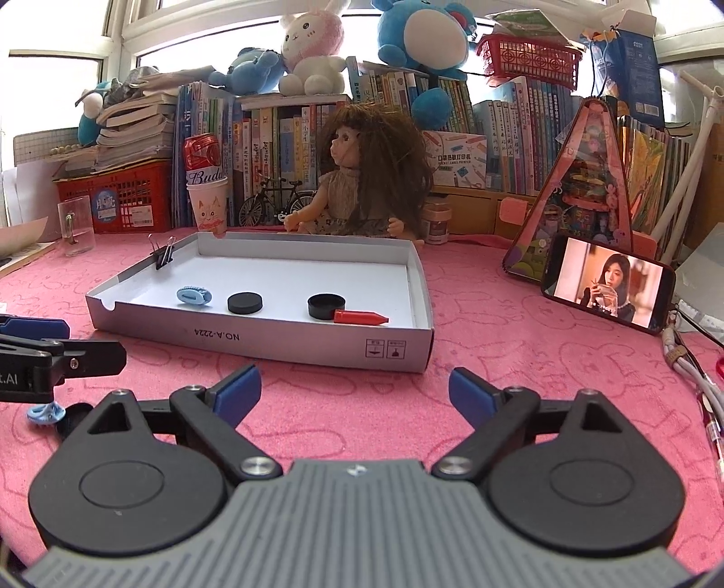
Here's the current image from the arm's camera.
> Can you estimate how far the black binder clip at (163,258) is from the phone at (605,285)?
Approx. 20.3 in.
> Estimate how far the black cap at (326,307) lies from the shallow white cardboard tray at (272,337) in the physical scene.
Approx. 3.1 in.
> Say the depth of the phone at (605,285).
Approx. 12.1 in.
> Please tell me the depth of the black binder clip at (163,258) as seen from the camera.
Approx. 14.0 in.
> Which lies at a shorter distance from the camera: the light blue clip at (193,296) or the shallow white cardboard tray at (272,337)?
The shallow white cardboard tray.
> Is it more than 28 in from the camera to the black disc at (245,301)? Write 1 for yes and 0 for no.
0
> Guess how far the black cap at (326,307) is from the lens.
Approx. 11.7 in.
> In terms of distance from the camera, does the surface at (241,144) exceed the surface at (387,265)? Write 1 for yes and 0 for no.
1
